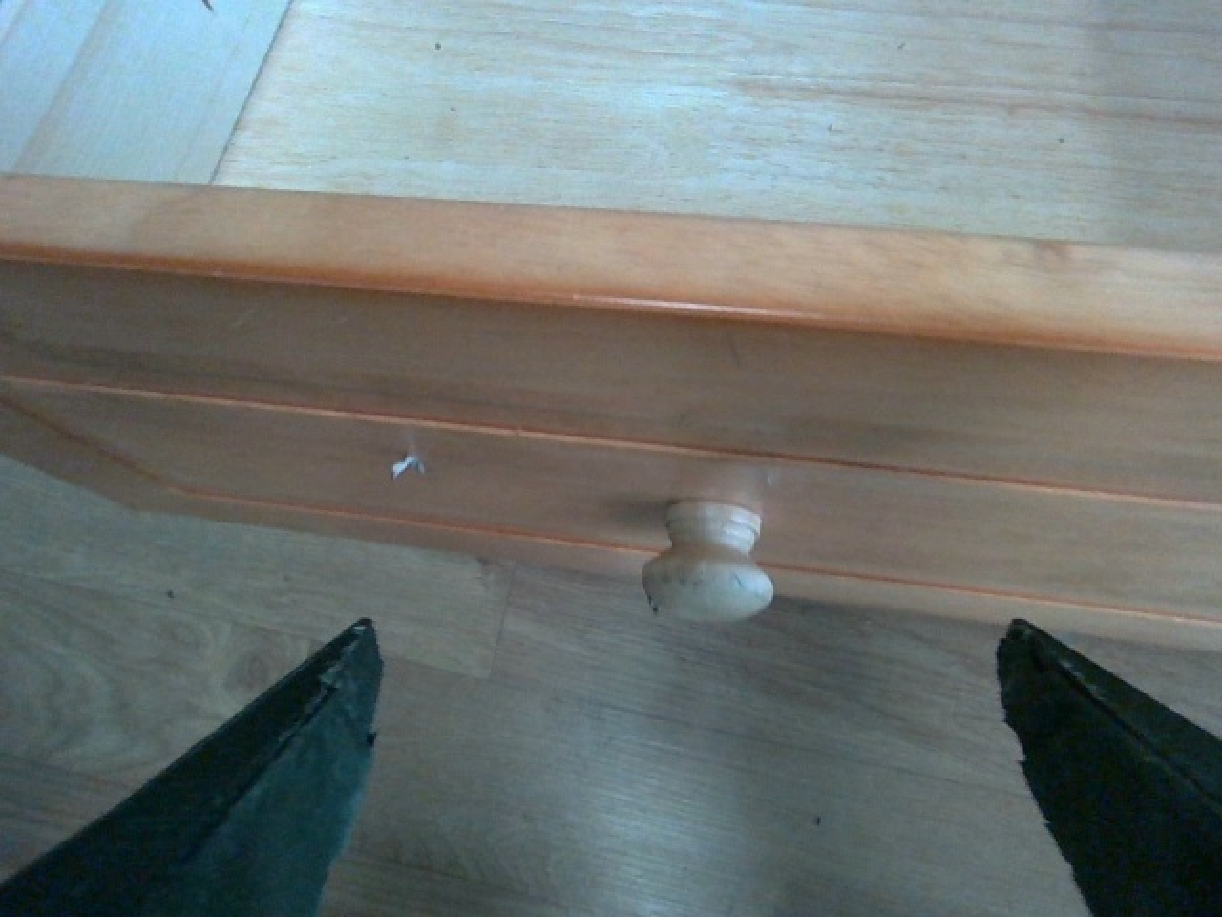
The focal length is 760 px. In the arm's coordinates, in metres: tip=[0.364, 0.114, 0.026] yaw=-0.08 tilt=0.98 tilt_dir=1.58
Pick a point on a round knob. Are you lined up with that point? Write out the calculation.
Round knob: at (709, 564)
Where the gripper would land if lowered vertically: (701, 788)
Error right in the picture ≈ 0.005 m
Error up in the picture ≈ 0.019 m
Picture right, in the arm's axes = (cos(yaw), sin(yaw)) = (cos(-0.08), sin(-0.08)) = (0.997, -0.080)
Picture up, in the arm's axes = (-sin(yaw), cos(yaw)) = (0.080, 0.997)
Move = error right × picture right + error up × picture up = 0.005 × (0.997, -0.080) + 0.019 × (0.080, 0.997) = (0.007, 0.019) m
Goal = tip + move = (0.364, 0.114) + (0.007, 0.019) = (0.371, 0.133) m
Distance to move = √(0.007² + 0.019²) = 0.02025 m
Lined up (within 0.02 m)? 0.02025 ≥ 0.02, so no
